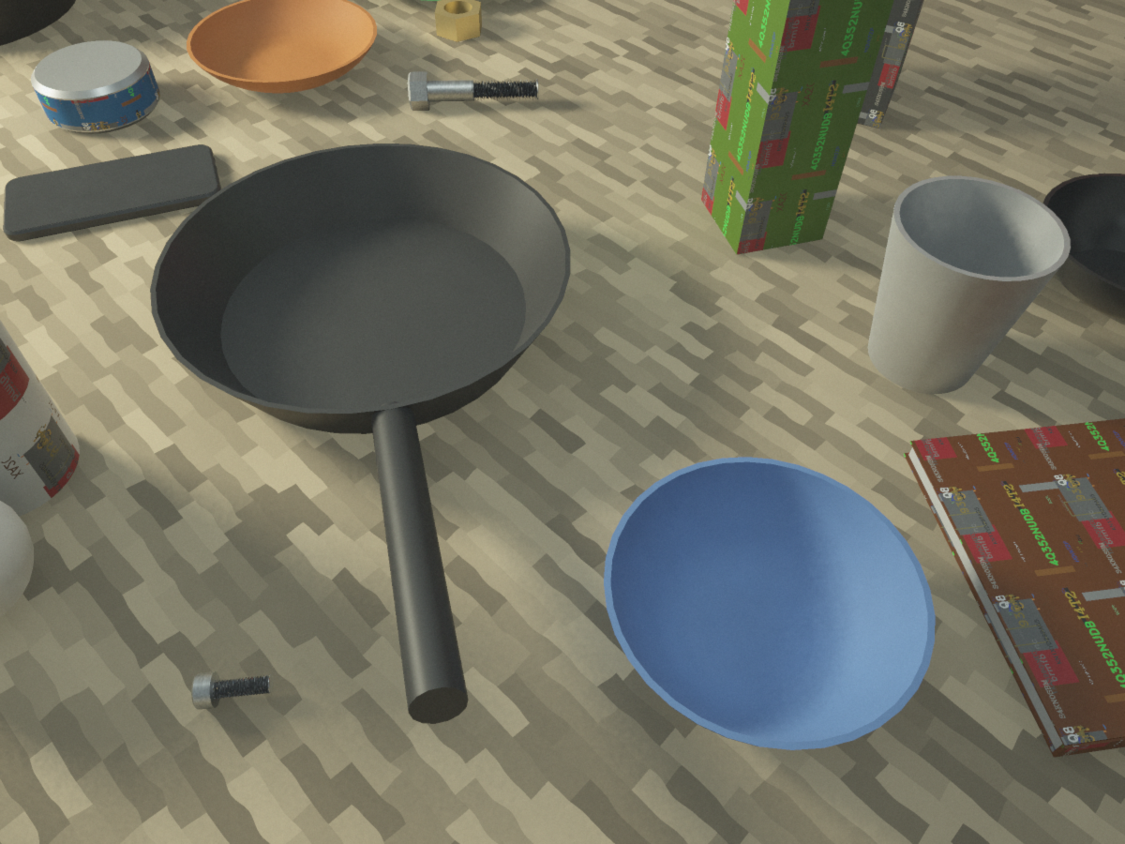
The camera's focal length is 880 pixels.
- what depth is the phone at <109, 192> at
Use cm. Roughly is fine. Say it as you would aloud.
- sixty-one centimetres
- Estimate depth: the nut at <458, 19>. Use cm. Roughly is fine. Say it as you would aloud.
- seventy-six centimetres
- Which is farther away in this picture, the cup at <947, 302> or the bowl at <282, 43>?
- the bowl
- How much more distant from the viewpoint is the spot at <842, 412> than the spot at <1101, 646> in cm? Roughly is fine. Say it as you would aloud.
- ten centimetres
